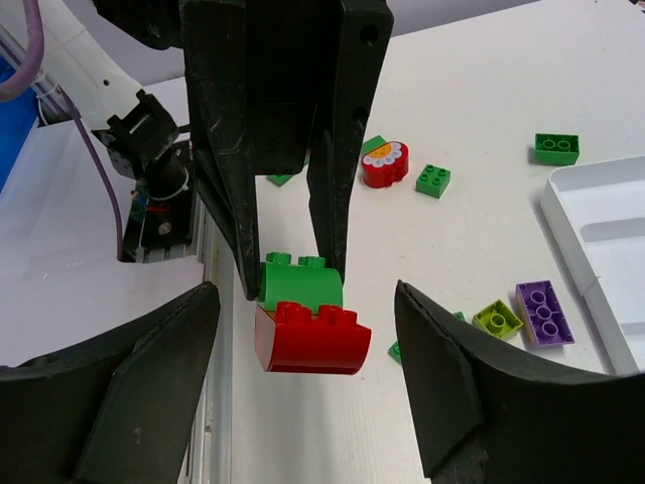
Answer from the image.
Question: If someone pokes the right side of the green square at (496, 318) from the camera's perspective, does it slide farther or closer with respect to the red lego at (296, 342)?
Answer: closer

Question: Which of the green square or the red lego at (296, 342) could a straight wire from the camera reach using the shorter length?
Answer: the red lego

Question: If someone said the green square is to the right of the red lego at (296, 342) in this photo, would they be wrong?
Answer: no

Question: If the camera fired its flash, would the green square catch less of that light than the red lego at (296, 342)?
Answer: yes

